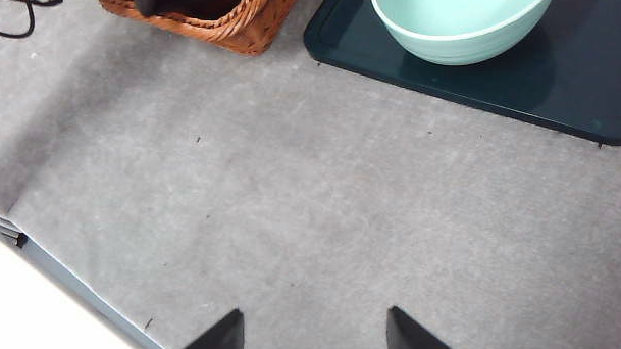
Operator: From the middle of the image, which direction, right or left, should a sideways sweep go so that it reaches the border having never met the teal bowl located at (449, 15)?
Robot: left
Operator: Should a rope on the dark tray located at (564, 81) be pulled rightwards to centre it in the frame?
Robot: no
Operator: After a vertical flip of this frame, where would the teal bowl located at (449, 15) appear: left or right?
Robot: right
